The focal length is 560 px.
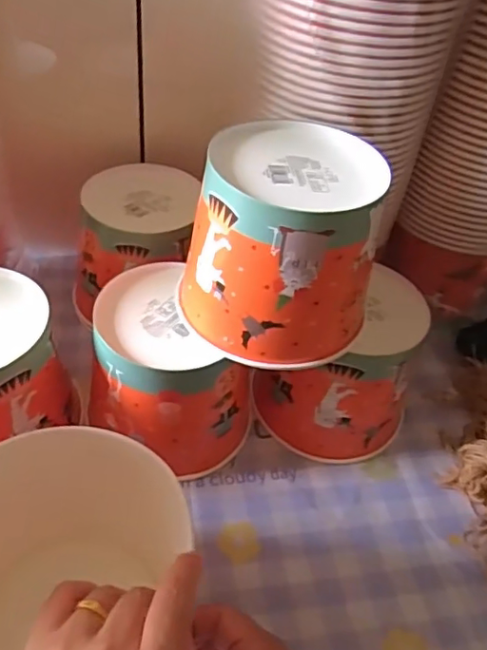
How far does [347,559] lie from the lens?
18.88 inches

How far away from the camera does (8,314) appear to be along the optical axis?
0.462 meters

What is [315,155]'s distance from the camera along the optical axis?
1.403 feet

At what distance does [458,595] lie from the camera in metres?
0.464

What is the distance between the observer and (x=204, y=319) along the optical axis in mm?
445

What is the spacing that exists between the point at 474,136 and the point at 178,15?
43.8cm

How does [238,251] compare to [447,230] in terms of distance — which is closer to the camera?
[238,251]

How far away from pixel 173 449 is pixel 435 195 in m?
0.350

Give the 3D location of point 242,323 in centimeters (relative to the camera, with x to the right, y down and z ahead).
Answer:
(-0.1, -0.1, 42.1)

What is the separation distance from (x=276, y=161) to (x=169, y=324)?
0.160 metres

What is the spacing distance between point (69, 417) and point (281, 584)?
0.236 meters

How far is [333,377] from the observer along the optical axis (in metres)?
0.483

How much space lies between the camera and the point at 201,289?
0.435 metres

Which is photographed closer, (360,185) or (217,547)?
(360,185)

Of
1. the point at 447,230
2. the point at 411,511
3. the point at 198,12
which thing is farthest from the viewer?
the point at 198,12

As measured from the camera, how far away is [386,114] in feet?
1.505

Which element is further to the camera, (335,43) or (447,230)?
(447,230)

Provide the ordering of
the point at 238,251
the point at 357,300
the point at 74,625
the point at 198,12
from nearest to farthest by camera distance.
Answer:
the point at 74,625
the point at 238,251
the point at 357,300
the point at 198,12

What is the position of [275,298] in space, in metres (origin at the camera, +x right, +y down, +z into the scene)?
(0.023, -0.019, 0.401)

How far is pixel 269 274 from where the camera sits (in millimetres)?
389

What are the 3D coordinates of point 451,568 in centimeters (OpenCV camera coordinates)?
(17.6, 20.7, 48.3)

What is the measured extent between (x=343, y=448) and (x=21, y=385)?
0.290 meters

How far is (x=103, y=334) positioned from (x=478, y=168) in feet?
1.224
